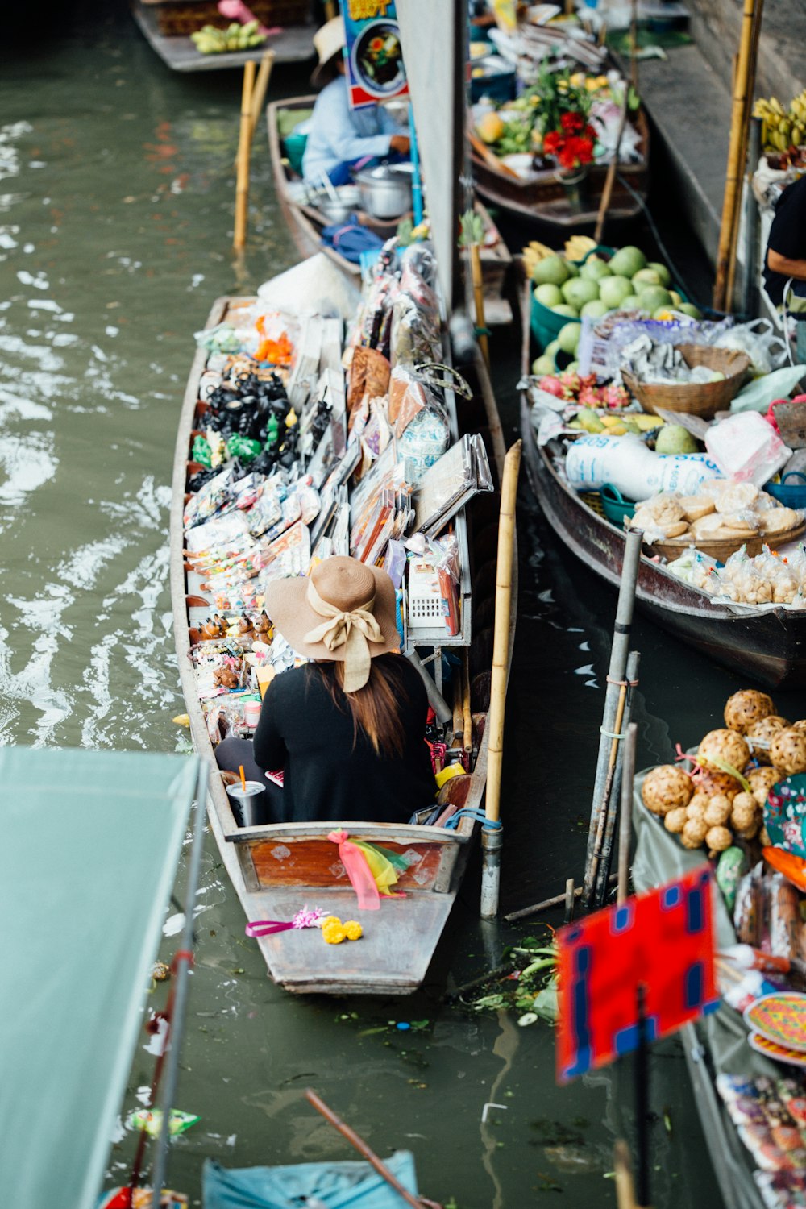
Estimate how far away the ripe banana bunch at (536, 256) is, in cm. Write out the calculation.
Edge pixels: (553, 250), (527, 277)
Physical size ≈ 24.8 cm
Size in pixels = √((553 - 527)² + (277 - 250)²) = 37 px
Focal length ≈ 1170 px
Distance = focal length · physical size / size in pixels = 1170 · 24.8 / 37 = 784.2 cm
